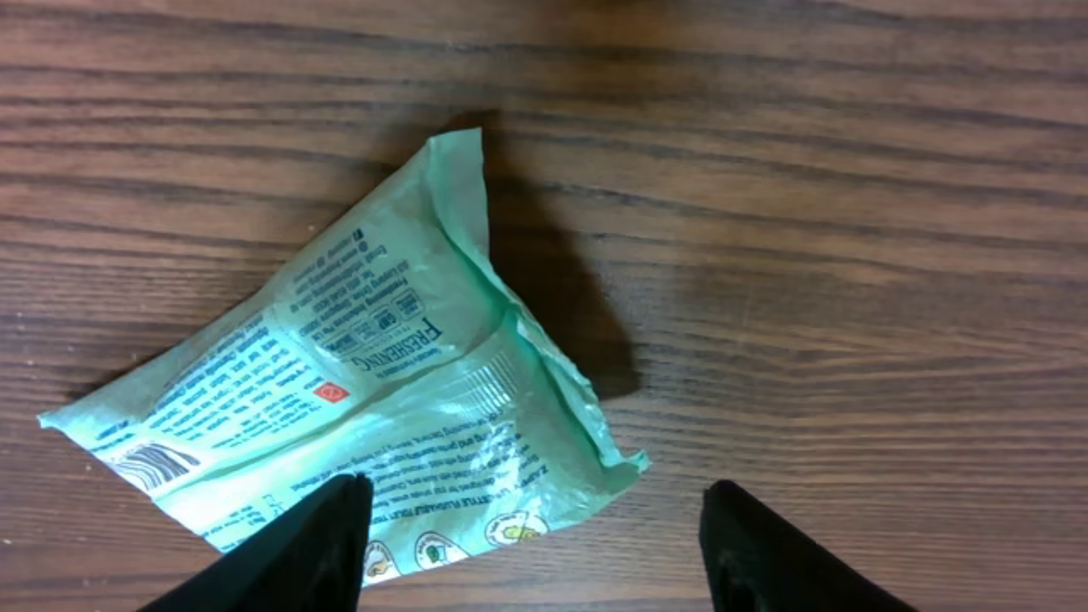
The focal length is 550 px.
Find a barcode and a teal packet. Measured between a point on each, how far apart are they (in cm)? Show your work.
Barcode: at (153, 464), depth ≈ 12.8 cm
Teal packet: at (383, 371), depth ≈ 11.0 cm
Difference in the image plane ≈ 6.4 cm
Depth difference = 12.8 - 11.0 = 1.8 cm
Total distance = sqrt(difference in the image plane^2 + depth difference^2) = sqrt(6.4^2 + 1.8^2) = 6.6 cm
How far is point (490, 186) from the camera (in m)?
0.105
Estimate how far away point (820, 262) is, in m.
0.110
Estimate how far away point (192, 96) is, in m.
0.099
